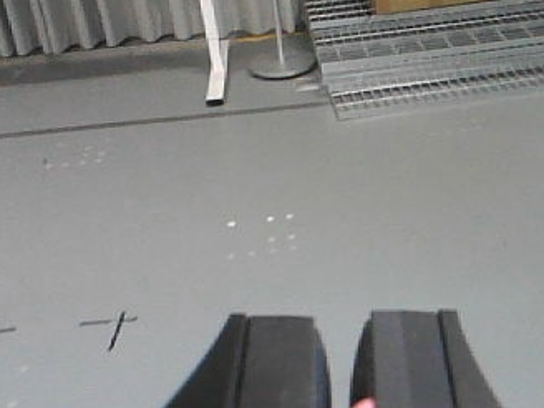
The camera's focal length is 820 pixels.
How far into the scene is pixel (450,214), counting from the camera?
1: 0.21 m
2: 0.98 m
3: 2.10 m
4: 0.46 m
=> 3
Need to know the nearer one: pixel (82,43) or pixel (473,95).
1: pixel (82,43)
2: pixel (473,95)
=> 2
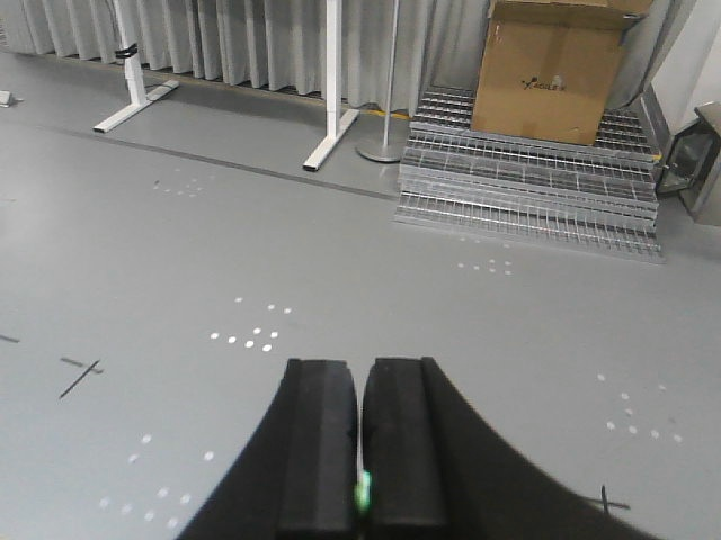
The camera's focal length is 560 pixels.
How far into the scene is pixel (229,245), counting from the camera?
1: 1.21 m
2: 0.78 m
3: 1.88 m
=> 3
Need to know the nearer one: pixel (442,41) or pixel (563,298).
1: pixel (563,298)
2: pixel (442,41)
=> 1
